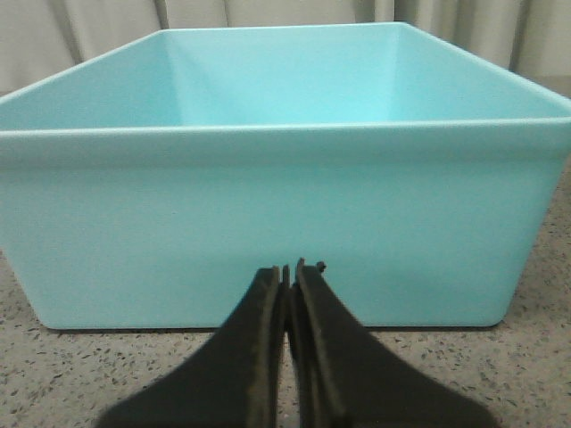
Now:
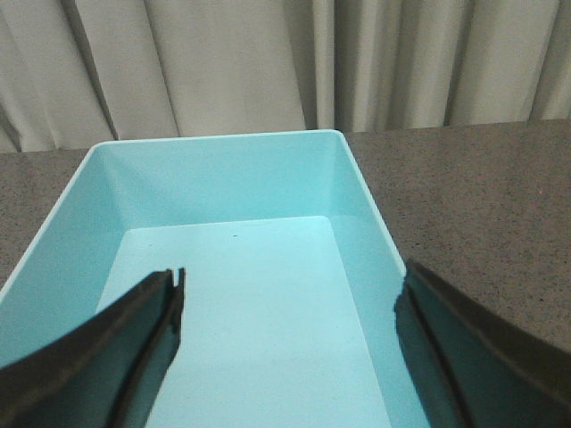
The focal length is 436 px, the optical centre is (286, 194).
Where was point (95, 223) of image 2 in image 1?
[158, 93]
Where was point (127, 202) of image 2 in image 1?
[187, 96]
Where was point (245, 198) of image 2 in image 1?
[304, 98]
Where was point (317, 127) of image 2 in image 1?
hidden
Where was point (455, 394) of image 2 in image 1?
on the gripper
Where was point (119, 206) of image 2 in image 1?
[180, 99]
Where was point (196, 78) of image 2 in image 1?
[258, 16]
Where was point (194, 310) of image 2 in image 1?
hidden
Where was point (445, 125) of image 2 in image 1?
hidden
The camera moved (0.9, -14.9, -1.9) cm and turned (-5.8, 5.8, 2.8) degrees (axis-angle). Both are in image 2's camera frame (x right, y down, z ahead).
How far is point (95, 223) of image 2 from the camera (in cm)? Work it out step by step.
Match in image 1: (158, 93)
Lens distortion: small
Without the rotation = (158, 93) rotated by (5.8, -5.8, -2.8) degrees = (97, 48)
Disparity in y = 48 - 223 = -175 px
Pixels from centre = 48 - 194 = -146 px
Depth = (focal length * move down - pixels from centre * move ahead) / disparity = (436 * (-14.9) - (-146) * (-1.9)) / (-175) = (-6496.4 - 277.4) / (-175) = -6773.8 / (-175) = 38.7 cm
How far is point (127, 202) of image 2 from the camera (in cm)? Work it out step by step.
Match in image 1: (187, 96)
Lens distortion: small
Without the rotation = (187, 96) rotated by (5.8, -5.8, -2.8) degrees = (130, 51)
Disparity in y = 51 - 202 = -151 px
Pixels from centre = 51 - 194 = -143 px
Depth = (focal length * move down - pixels from centre * move ahead) / disparity = (436 * (-14.9) - (-143) * (-1.9)) / (-151) = (-6496.4 - 271.7) / (-151) = -6768.1 / (-151) = 44.8 cm
